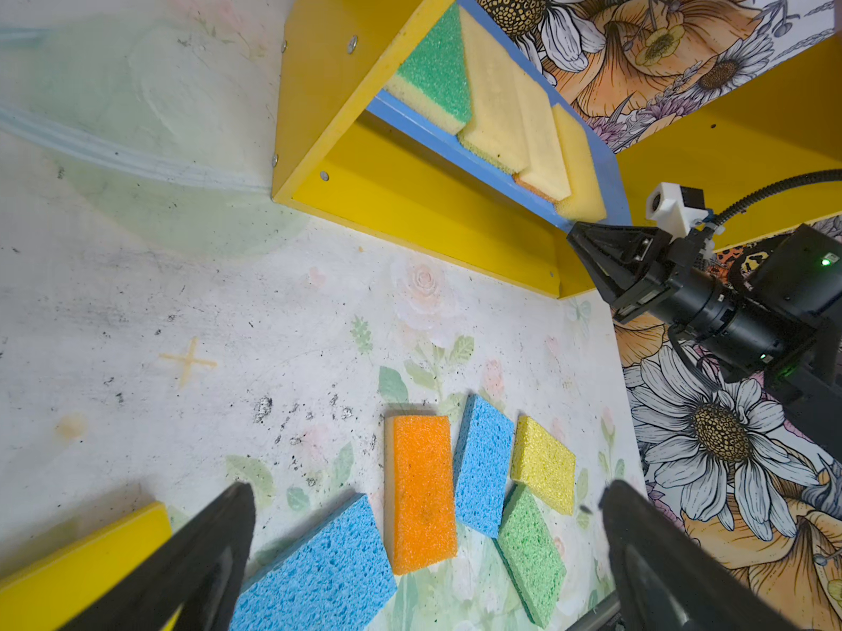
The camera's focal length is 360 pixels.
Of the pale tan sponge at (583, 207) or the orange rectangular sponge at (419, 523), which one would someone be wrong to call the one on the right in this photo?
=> the orange rectangular sponge
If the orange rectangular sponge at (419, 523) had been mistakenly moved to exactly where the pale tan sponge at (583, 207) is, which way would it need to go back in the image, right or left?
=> left
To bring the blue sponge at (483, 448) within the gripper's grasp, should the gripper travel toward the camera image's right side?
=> yes
